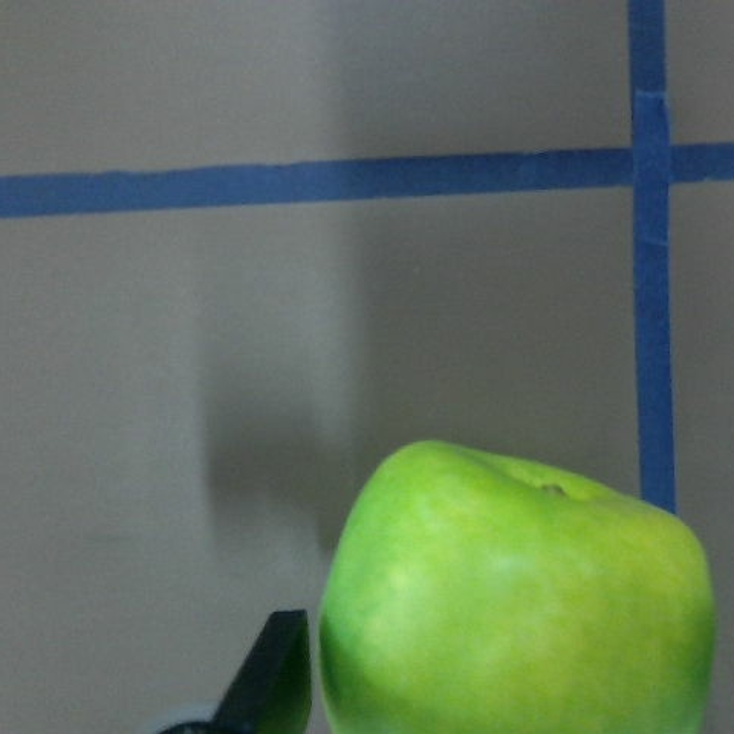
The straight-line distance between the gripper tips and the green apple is two centimetres.
